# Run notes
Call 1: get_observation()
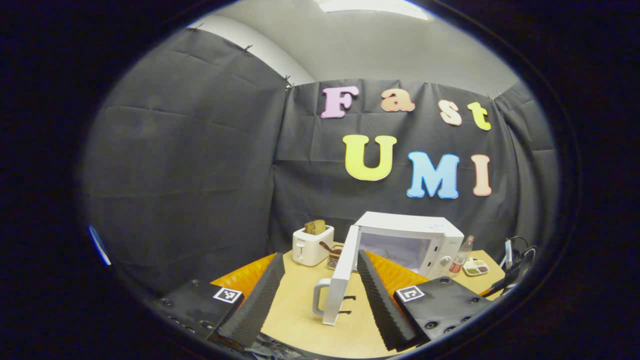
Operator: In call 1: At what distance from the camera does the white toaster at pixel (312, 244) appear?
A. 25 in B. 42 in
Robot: A
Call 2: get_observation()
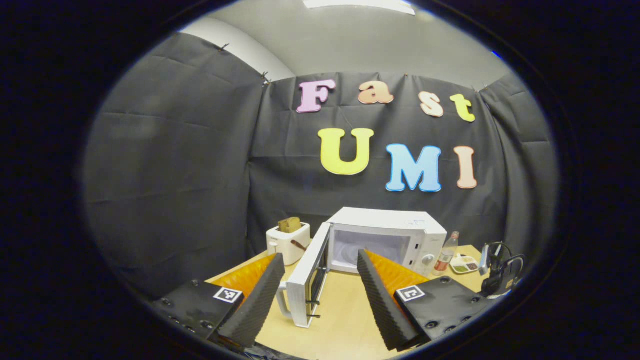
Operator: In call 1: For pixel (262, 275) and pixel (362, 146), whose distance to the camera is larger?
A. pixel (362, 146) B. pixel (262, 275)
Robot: A
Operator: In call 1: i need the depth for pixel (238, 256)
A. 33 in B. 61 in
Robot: A
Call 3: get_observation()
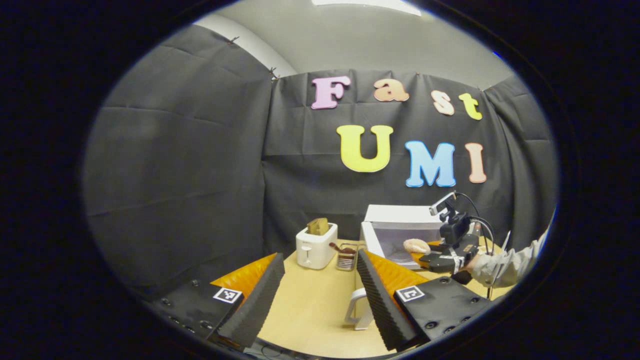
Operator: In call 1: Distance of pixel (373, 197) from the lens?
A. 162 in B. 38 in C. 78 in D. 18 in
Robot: B
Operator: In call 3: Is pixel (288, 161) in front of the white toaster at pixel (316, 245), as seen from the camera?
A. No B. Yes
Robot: A
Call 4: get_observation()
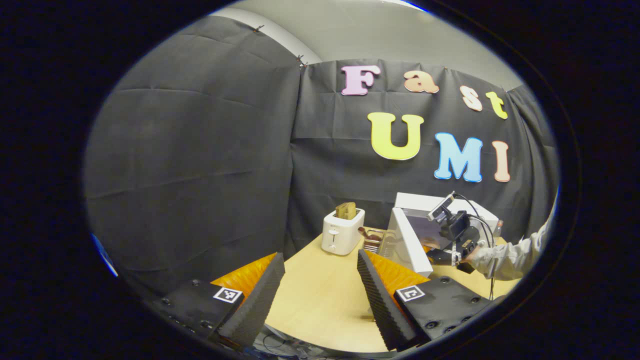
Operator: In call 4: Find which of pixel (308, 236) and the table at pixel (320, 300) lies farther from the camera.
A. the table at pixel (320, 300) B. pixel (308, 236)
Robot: B
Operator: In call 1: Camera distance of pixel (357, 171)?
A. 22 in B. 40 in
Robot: B
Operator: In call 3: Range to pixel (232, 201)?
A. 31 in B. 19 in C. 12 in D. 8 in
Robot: A
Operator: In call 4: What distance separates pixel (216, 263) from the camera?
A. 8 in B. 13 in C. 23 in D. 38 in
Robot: C
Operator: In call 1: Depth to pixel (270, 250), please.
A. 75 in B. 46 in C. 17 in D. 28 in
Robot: B
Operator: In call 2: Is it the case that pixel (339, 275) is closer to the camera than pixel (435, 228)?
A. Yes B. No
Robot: B
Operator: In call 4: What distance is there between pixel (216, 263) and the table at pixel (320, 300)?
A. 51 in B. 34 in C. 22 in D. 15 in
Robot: C
